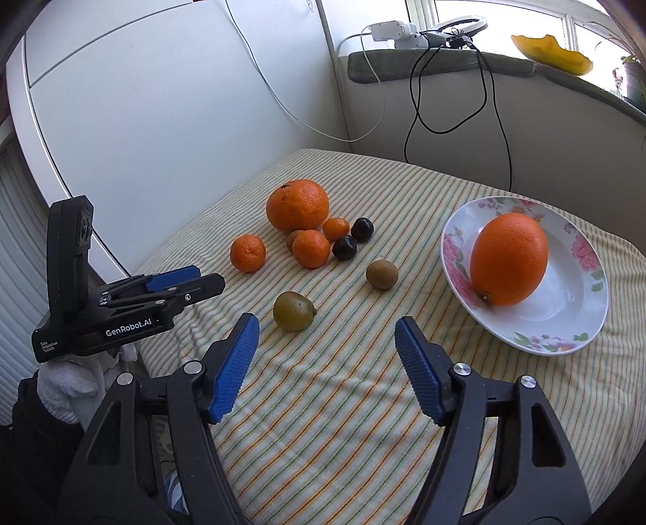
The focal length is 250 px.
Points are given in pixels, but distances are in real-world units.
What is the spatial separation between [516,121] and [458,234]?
13.74 inches

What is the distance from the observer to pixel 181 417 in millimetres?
48

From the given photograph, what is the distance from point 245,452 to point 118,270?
0.367 metres

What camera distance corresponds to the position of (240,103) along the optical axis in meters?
0.382

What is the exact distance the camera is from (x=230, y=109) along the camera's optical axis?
1.226 feet

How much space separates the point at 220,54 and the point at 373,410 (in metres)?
0.534

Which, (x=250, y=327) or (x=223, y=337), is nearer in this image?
(x=250, y=327)

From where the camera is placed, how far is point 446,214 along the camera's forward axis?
0.858 feet

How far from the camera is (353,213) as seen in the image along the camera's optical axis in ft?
0.982

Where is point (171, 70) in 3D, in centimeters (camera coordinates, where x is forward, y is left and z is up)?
(25.9, 24.8, 30.0)

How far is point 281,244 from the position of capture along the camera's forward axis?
290 millimetres

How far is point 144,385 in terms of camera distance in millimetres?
60

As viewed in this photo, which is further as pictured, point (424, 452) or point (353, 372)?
point (353, 372)

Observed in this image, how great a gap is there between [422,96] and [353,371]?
1.672 ft

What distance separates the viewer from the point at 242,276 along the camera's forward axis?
26.2cm

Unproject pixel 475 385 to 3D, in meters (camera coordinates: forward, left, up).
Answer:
(0.060, -0.048, -0.041)

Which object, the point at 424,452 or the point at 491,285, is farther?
the point at 491,285

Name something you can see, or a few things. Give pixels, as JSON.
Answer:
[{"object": "floral plate", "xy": [582, 334]}]
